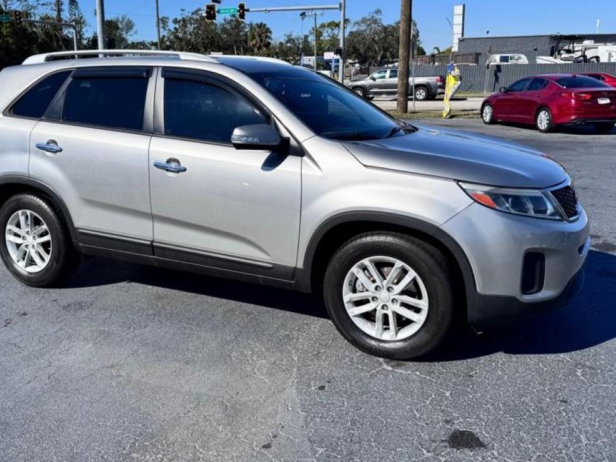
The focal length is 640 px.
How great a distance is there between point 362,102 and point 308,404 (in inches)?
99.5

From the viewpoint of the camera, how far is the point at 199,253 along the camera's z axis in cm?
420

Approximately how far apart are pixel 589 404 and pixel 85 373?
2729 mm

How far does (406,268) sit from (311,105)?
4.34 ft

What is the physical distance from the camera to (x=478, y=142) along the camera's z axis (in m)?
4.49

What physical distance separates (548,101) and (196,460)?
52.5 feet

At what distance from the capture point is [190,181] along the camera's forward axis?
4.09 m

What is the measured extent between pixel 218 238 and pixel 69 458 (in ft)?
5.50

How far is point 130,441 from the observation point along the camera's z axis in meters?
2.99

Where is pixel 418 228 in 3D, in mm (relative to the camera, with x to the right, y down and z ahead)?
(605, -14, 3582)

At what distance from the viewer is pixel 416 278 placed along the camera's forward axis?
12.1ft

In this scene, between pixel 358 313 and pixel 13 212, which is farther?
pixel 13 212

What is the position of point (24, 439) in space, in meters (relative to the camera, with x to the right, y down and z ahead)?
(-1.35, 0.99, 2.97)

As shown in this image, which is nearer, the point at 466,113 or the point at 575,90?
the point at 575,90

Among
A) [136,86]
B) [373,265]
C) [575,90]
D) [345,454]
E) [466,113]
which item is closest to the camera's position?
[345,454]

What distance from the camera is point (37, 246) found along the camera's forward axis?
15.9 ft

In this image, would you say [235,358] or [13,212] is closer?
[235,358]

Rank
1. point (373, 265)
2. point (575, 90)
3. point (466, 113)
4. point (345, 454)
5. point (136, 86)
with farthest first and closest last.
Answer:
point (466, 113)
point (575, 90)
point (136, 86)
point (373, 265)
point (345, 454)

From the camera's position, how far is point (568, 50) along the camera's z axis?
6684cm

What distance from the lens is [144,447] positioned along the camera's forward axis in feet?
9.68

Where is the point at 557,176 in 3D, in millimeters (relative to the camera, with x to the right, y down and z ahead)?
(1504, -334, 3976)

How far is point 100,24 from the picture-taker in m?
22.5

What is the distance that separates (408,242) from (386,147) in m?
0.62
